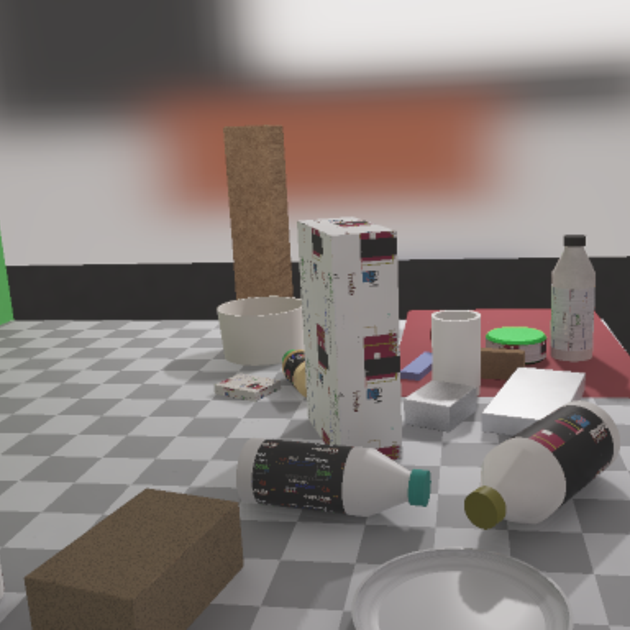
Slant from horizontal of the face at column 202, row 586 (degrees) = 90
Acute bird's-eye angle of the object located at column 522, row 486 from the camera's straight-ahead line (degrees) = 45
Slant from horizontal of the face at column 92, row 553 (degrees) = 0
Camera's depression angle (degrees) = 13
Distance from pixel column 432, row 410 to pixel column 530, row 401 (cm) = 11.2
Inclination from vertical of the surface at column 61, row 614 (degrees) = 0
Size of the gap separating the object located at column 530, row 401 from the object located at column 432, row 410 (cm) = 2.3
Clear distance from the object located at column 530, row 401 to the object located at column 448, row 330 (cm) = 3.5
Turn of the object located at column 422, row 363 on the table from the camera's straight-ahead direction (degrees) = 29
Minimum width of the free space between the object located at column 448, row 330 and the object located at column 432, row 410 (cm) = 1.9
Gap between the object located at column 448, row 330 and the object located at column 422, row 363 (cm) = 3.6
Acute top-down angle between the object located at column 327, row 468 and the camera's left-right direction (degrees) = 21
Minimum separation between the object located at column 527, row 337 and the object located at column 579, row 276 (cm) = 0.7
